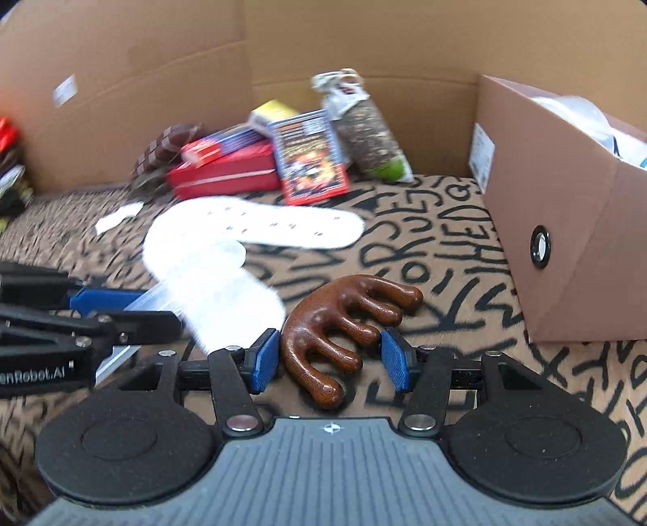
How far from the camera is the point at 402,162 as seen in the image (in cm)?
29.0

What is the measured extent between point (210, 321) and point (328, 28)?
32.2cm

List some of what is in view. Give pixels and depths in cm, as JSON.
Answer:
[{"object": "brown cardboard shoe box", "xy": [566, 227], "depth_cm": 12.0}, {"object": "brown wooden claw-shaped massager", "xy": [344, 328], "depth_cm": 14.7}]

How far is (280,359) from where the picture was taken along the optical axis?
144mm

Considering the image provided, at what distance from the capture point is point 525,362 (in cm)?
14.3

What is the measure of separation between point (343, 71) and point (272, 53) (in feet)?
0.374

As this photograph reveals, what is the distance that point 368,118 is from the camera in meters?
0.270

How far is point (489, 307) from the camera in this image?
0.179 meters

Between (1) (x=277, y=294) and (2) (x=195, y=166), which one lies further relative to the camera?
(2) (x=195, y=166)

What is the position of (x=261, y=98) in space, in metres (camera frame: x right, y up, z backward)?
(-0.090, 0.209, -0.339)

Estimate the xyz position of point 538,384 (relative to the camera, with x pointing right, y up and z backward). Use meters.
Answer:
(0.056, -0.033, -0.063)

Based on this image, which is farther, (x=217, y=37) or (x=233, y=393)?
(x=217, y=37)

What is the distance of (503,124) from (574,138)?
12.3cm

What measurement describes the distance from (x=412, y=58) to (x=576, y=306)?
0.295 metres

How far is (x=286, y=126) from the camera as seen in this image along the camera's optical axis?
280 millimetres

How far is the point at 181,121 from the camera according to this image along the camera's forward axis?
1.220 feet

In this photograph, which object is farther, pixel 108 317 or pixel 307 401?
pixel 307 401

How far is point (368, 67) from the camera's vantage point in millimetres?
292
